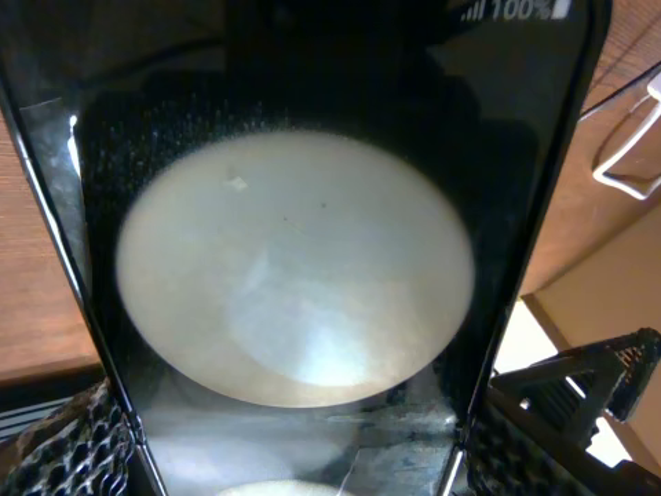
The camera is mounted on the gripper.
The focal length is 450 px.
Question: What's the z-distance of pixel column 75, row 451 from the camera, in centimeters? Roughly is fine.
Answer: ~7 cm

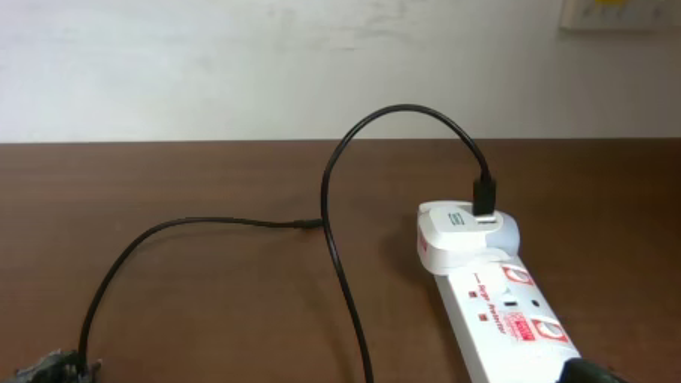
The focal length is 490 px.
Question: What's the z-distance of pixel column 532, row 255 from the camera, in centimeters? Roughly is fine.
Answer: ~42 cm

